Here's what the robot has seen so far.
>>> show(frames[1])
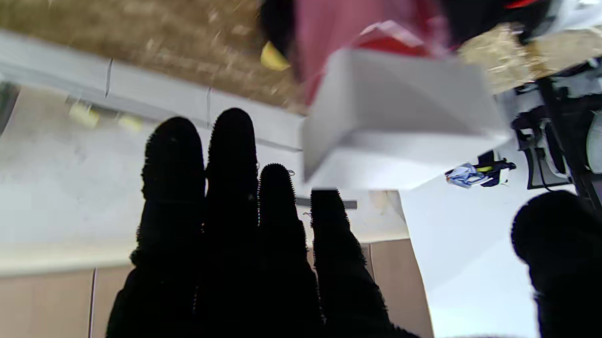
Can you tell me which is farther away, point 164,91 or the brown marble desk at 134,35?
point 164,91
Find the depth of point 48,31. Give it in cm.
39.7 centimeters
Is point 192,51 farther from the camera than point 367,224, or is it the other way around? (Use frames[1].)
point 367,224
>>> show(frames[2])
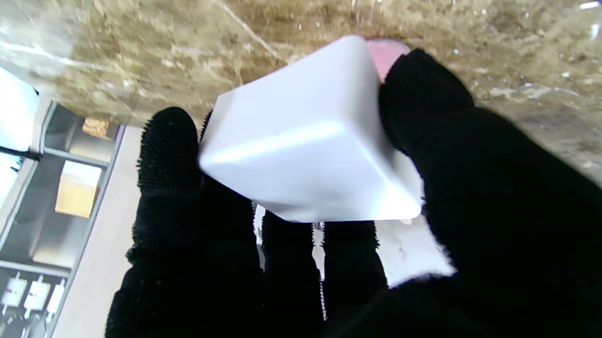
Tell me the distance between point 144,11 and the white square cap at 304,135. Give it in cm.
25.4 centimeters
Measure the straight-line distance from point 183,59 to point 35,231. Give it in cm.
59.0 centimeters
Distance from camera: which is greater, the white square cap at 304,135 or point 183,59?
point 183,59
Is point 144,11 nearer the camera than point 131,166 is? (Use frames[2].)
yes
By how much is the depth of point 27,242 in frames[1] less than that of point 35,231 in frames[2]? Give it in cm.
17.0 centimeters
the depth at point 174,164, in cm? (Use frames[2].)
8.6 centimeters
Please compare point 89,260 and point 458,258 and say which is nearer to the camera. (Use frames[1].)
point 89,260
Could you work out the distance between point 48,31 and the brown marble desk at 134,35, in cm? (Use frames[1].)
12.2 centimeters
